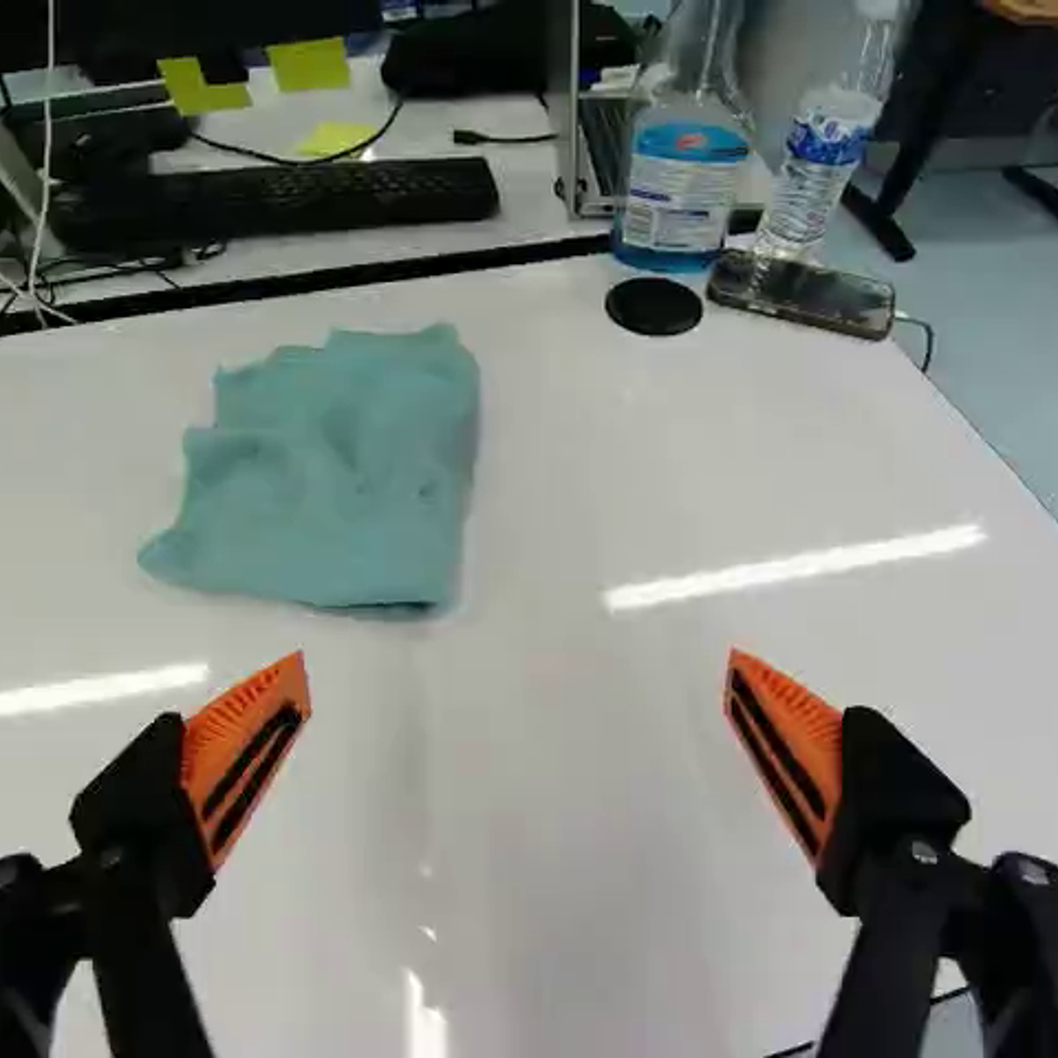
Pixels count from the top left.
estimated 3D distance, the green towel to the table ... 11.1 inches
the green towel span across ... 7.9 inches
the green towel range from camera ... 13.9 inches
